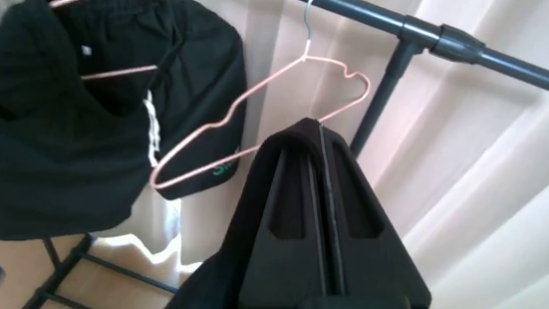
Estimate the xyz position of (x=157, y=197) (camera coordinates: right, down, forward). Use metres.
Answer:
(-0.375, 0.140, 1.064)

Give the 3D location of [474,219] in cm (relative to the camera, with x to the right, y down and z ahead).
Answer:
(47.2, 15.4, 73.5)

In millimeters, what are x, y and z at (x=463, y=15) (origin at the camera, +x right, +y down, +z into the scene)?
(316, -232, 517)

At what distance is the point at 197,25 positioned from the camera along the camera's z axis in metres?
0.541

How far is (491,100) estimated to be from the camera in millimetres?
559

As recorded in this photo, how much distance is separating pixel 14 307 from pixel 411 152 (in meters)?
1.343

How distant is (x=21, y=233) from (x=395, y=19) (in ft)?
2.422

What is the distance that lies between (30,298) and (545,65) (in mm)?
1532

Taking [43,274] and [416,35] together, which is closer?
[416,35]

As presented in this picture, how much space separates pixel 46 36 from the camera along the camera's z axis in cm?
43.1

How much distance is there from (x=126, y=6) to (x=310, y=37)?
12.18 inches

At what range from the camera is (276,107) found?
2.319 ft

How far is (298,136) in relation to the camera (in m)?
0.105

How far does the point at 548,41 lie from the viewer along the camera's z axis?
47.2 cm

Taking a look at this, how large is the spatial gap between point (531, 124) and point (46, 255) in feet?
5.088

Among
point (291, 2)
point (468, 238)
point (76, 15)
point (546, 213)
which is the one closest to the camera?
point (76, 15)

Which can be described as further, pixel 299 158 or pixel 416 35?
pixel 416 35

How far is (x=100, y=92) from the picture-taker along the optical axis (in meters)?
0.535

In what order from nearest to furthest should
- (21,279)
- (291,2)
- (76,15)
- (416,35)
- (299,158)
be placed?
(299,158), (416,35), (76,15), (291,2), (21,279)

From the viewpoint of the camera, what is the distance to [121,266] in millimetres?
1269

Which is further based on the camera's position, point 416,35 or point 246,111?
point 246,111

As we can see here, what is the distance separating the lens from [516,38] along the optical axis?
0.504 meters

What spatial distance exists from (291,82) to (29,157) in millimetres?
472
